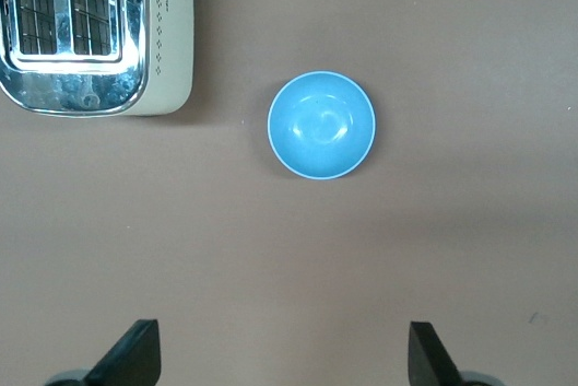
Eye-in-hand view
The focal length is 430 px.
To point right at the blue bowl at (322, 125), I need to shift 2.6 centimeters right and 10.9 centimeters up.
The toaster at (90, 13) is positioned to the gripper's left.
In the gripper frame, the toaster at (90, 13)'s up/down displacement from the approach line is 21.3 centimeters up.
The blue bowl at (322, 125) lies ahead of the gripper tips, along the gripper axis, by 41.6 centimeters.
